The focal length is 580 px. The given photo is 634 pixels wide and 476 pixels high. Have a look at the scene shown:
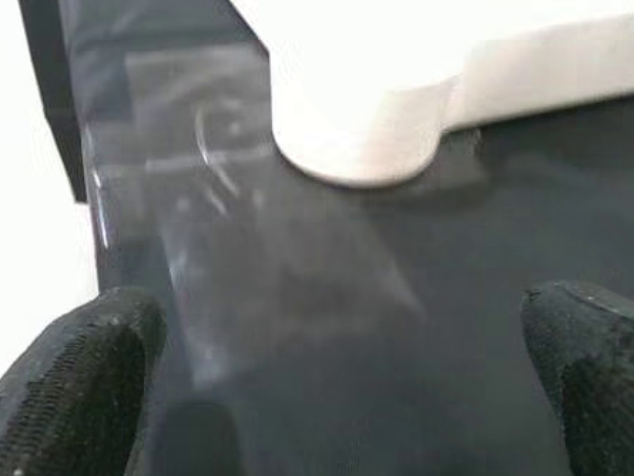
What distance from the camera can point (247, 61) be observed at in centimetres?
22.2

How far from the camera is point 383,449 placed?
0.401ft

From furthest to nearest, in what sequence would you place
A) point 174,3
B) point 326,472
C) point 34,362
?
point 174,3 → point 326,472 → point 34,362

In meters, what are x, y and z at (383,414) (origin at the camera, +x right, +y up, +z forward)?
(0.015, -0.039, 0.128)

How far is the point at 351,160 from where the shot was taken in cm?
17.2

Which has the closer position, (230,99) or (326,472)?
(326,472)

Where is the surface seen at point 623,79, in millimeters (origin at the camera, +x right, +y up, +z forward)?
(109, 57, 206)

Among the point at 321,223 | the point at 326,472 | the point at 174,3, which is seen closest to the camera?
the point at 326,472

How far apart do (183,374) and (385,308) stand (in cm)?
5.3

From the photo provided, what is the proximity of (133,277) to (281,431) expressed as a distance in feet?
0.187

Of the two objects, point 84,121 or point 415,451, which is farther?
point 84,121

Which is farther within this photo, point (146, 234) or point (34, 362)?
point (146, 234)

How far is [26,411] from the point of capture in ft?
0.214

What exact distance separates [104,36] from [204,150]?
8.4 centimetres

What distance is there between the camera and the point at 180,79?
0.691 feet

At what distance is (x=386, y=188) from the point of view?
0.180 meters

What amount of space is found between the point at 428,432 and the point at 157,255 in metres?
0.082

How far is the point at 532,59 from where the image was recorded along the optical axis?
0.587 feet

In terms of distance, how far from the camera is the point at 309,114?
0.166 m

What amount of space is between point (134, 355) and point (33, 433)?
0.075 ft

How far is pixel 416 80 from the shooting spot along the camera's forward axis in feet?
0.500

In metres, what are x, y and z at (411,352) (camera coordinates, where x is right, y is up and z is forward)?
(0.023, -0.028, 0.140)

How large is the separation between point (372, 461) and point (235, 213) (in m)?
0.080
